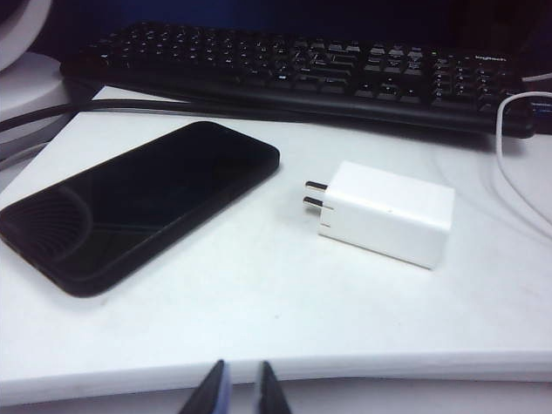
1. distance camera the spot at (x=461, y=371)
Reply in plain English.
The camera's distance to the spot at (x=461, y=371) comes out to 7 in.
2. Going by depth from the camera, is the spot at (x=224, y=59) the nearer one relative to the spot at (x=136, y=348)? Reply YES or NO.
NO
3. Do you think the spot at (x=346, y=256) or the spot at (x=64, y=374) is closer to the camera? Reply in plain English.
The spot at (x=346, y=256) and the spot at (x=64, y=374) differ in depth, and the closer of them is the spot at (x=64, y=374).
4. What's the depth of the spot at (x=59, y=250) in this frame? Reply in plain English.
The distance from the camera to the spot at (x=59, y=250) is 8 in.
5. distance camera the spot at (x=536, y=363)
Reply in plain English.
From the lens, the spot at (x=536, y=363) is about 7 in away.
